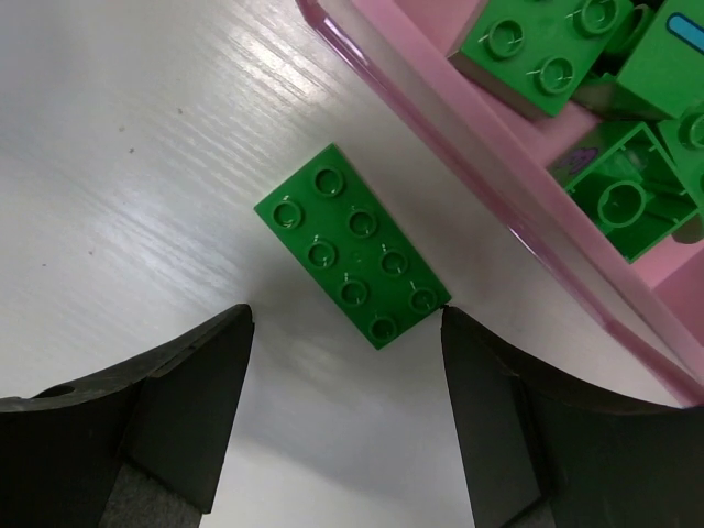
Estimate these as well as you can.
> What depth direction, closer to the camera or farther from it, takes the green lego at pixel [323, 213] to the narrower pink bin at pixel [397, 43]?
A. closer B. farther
A
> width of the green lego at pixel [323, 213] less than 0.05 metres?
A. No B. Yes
B
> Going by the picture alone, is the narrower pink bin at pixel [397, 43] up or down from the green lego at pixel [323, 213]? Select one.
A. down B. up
B
